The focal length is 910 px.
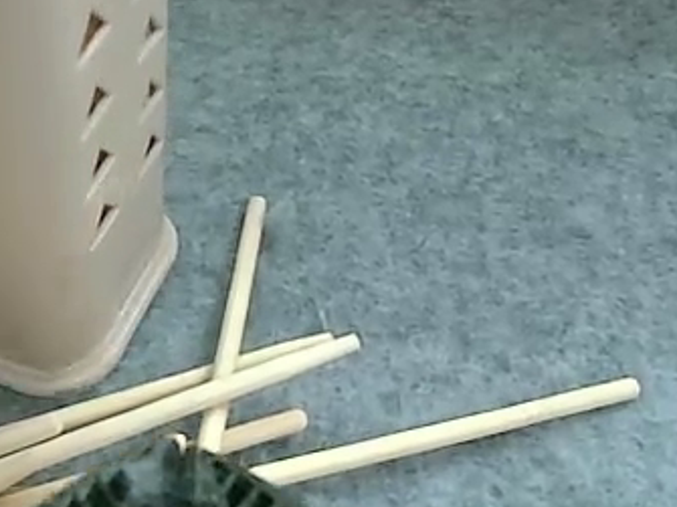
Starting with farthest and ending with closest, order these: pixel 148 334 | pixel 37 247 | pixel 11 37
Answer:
pixel 148 334, pixel 37 247, pixel 11 37

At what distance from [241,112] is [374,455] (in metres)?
0.139

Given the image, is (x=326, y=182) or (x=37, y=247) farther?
(x=326, y=182)

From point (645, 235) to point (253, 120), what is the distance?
5.02 inches

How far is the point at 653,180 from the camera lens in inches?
12.03

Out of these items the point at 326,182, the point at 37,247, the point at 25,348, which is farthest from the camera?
the point at 326,182

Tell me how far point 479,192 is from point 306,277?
0.068 meters

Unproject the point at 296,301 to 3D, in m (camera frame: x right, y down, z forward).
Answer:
(-0.012, 0.013, 0.252)

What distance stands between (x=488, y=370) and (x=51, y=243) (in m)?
0.119

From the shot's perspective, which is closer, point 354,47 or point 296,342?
point 296,342

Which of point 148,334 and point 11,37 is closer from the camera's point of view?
point 11,37

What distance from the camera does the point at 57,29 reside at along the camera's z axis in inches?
6.18

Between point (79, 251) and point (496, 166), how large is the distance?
6.01 inches

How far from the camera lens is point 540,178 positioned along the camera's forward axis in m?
0.300

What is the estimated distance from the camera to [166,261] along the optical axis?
0.252m

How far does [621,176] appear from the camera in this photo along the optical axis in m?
0.306

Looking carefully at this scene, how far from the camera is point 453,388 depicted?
239 mm

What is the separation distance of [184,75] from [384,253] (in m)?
0.103

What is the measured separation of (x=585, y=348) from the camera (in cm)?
25.4

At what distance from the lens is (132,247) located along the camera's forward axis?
22.8cm

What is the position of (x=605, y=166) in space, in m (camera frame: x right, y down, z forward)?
(0.085, -0.028, 0.308)

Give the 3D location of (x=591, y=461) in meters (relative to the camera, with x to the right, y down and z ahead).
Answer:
(0.061, 0.051, 0.229)

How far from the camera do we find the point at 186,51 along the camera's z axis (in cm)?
32.6
